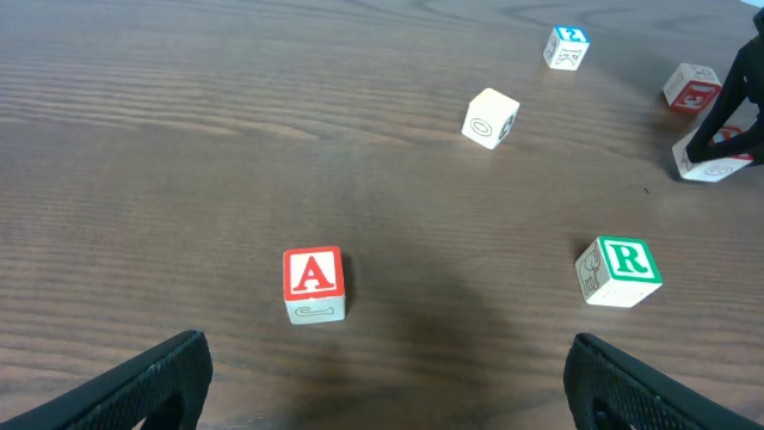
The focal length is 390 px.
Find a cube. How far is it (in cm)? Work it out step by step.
Location: (492, 111)
Edge pixels: (476, 142), (500, 94)
Size in pixels = sqrt((500 - 476)^2 + (142 - 94)^2) = 54 px
True size: about 4.0 cm
Depth = focal length * true size / size in pixels = 390 * 4.0 / 54 = 28.9 cm
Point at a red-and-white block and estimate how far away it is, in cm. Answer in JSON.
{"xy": [694, 85], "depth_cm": 34.7}
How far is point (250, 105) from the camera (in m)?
0.32
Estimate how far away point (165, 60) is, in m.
0.35
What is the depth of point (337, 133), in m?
0.31
